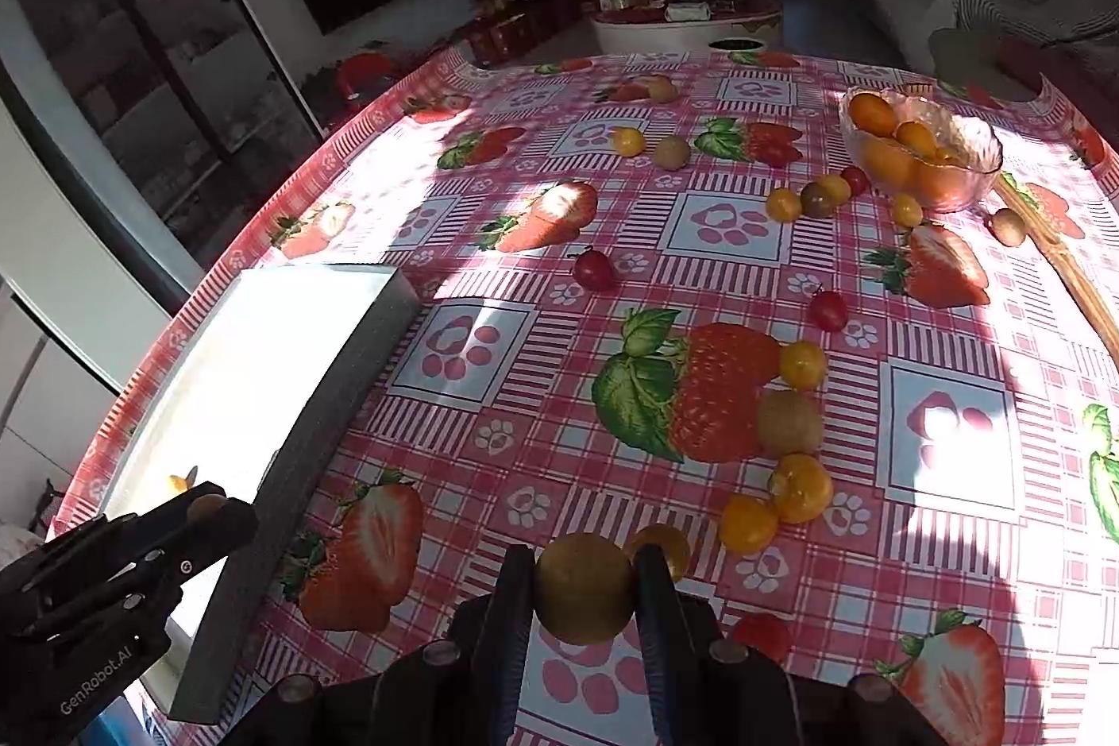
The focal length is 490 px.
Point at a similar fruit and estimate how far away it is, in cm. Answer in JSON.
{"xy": [584, 591], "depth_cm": 10.1}
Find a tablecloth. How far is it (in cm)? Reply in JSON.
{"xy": [951, 531], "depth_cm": 14.8}
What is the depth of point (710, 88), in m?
0.376
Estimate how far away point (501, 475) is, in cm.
21.2
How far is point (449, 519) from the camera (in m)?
0.207
